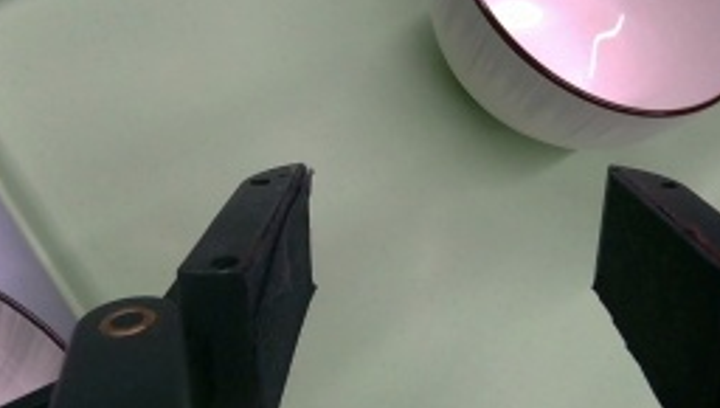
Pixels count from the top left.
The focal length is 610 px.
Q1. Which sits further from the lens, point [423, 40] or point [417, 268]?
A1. Comparing how far point [417, 268] and point [423, 40] are from the camera, the farther is point [423, 40].

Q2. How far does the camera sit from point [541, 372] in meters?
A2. Seen from the camera, point [541, 372] lies at a depth of 0.207 m.

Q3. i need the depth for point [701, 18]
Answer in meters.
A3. From the lens, point [701, 18] is about 0.210 m away.

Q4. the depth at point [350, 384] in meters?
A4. The camera is separated from point [350, 384] by 0.190 m.

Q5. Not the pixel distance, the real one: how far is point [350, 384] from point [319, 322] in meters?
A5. distance from point [350, 384] to point [319, 322] is roughly 0.021 m

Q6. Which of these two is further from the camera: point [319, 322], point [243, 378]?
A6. Comparing point [319, 322] with point [243, 378], the object at greater depth is point [319, 322].

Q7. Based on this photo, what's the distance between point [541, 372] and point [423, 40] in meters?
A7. Point [541, 372] and point [423, 40] sit about 0.134 m from each other.

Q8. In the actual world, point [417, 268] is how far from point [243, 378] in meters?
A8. A straight line from point [417, 268] to point [243, 378] would be 0.136 m long.

